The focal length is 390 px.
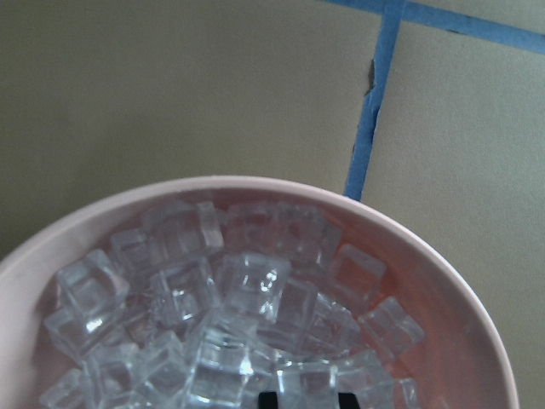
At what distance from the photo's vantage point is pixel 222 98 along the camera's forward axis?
0.210m

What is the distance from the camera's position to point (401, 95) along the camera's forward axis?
21.7 centimetres

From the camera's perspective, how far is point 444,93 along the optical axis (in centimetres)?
21.8

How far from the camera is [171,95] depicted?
20.8 centimetres

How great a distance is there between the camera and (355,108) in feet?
0.708

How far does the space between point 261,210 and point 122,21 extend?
0.126 m

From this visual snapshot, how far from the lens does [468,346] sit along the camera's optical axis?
5.76 inches

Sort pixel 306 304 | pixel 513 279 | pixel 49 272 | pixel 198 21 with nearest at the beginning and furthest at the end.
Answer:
pixel 49 272, pixel 306 304, pixel 198 21, pixel 513 279

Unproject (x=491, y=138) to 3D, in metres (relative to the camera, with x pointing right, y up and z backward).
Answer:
(0.124, 0.037, -0.224)

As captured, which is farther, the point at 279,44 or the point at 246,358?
the point at 279,44

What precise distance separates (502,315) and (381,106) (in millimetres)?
148

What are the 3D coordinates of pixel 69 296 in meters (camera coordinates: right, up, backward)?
(-0.081, -0.037, -0.157)

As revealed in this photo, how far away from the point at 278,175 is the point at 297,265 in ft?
0.230

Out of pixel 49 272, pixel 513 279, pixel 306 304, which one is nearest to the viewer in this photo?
pixel 49 272

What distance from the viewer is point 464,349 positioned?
0.150 m

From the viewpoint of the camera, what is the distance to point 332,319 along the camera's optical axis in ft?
0.578

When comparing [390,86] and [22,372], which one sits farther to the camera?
[390,86]

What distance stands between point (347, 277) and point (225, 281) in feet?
0.178

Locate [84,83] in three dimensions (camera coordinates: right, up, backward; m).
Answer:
(-0.098, 0.062, -0.204)

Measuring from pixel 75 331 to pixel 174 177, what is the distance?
89 millimetres

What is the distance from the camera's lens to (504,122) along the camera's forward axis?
0.732 feet
